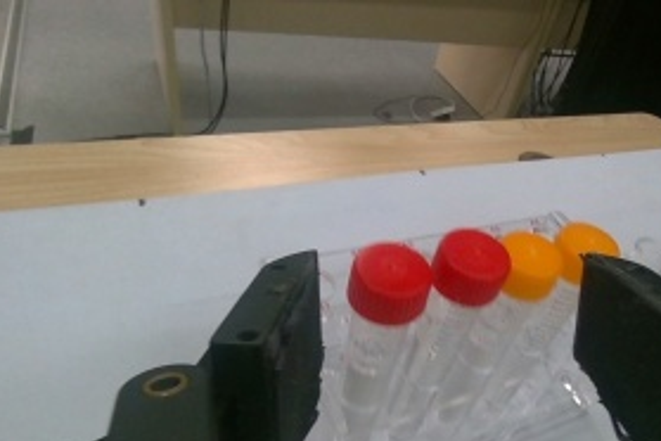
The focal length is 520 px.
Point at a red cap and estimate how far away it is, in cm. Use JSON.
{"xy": [389, 278], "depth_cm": 12.7}
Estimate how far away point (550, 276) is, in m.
0.152
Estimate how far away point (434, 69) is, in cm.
235.6
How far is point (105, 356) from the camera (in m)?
0.237
